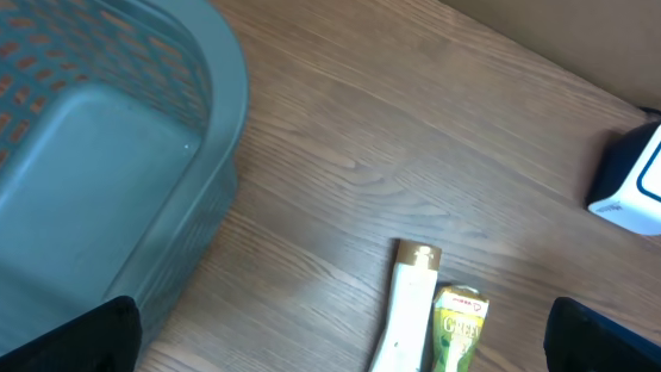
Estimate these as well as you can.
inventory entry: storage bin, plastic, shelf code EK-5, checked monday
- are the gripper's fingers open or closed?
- the gripper is open, with its fingers far apart.
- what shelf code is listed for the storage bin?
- EK-5
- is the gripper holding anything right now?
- no, nothing
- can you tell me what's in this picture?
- a blue-grey plastic basket sits on a wooden surface near two tube-like items, one white with a gold cap and one green and yellow, with a dark blue and white object off to the right and black gripper fingers at the bottom corners.
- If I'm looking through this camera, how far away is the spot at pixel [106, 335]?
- Estimated at 83 millimetres.
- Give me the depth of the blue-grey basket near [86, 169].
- That's 445 millimetres.
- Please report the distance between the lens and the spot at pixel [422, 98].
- The depth is 493 millimetres.
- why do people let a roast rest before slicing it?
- resting helps the meat hold on to its juices when it's cut.
